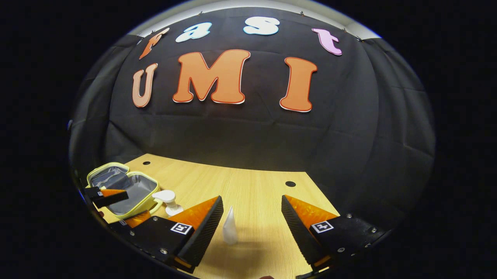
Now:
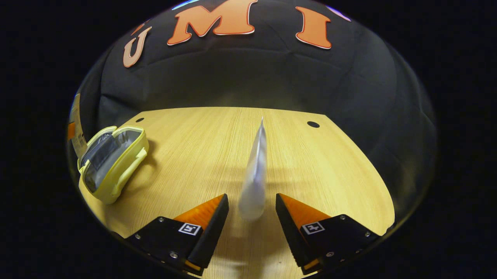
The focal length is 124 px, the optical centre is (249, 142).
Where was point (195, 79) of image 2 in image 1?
[195, 140]
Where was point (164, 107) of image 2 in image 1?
[168, 157]
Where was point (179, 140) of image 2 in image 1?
[182, 192]
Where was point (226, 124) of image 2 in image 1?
[218, 184]
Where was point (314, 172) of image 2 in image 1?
[279, 223]
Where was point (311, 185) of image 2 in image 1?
[274, 233]
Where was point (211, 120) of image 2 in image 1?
[206, 178]
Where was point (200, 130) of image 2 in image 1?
[198, 187]
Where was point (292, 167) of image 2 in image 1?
[261, 220]
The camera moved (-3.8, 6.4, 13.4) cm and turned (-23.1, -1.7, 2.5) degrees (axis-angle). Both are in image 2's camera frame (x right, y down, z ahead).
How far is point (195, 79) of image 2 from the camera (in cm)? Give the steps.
Same point in image 1: (195, 140)
Lens distortion: too large to triangulate
Depth ≈ 42.2 cm
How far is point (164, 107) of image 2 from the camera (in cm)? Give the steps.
Same point in image 1: (168, 157)
Lens distortion: too large to triangulate
Depth ≈ 51.8 cm
